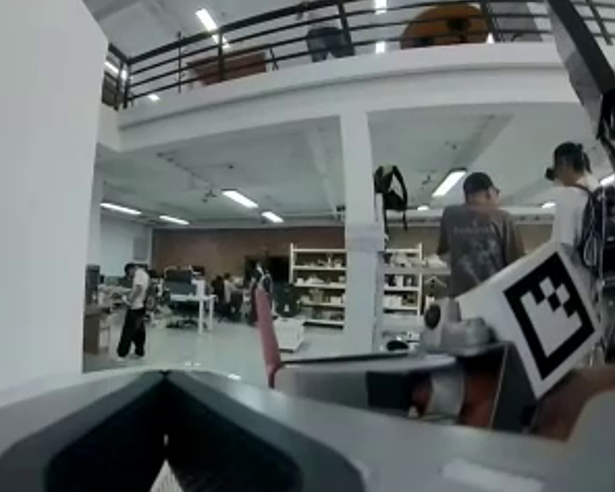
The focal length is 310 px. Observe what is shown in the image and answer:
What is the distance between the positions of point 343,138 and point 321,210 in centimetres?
384.6

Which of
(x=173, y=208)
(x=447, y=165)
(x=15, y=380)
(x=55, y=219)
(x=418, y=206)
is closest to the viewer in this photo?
(x=15, y=380)

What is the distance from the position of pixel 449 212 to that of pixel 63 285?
2.088 m

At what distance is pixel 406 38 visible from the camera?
9.977ft

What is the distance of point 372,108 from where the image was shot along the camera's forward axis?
259.0 cm

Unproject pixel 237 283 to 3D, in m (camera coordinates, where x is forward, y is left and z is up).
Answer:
(6.136, 1.320, -0.749)

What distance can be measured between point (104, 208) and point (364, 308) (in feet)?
13.796

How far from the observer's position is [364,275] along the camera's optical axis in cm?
254.9

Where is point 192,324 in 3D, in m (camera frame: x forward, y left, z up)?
(5.888, 2.177, -1.615)

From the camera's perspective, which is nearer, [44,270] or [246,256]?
[44,270]

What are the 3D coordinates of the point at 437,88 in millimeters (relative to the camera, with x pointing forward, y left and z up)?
(2515, -1110, 1207)

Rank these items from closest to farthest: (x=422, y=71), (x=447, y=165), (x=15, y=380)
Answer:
1. (x=15, y=380)
2. (x=422, y=71)
3. (x=447, y=165)

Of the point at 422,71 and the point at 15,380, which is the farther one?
the point at 422,71

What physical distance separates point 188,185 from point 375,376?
5115mm

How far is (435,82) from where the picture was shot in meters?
2.513

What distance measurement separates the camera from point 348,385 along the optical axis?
0.177m

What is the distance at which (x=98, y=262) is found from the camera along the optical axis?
3946 mm

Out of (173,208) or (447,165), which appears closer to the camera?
(447,165)

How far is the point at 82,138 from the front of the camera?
2.740ft

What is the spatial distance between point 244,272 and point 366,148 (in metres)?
4.161

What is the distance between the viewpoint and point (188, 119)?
280.9cm

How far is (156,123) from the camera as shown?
112.19 inches

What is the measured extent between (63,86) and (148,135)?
2.373 meters
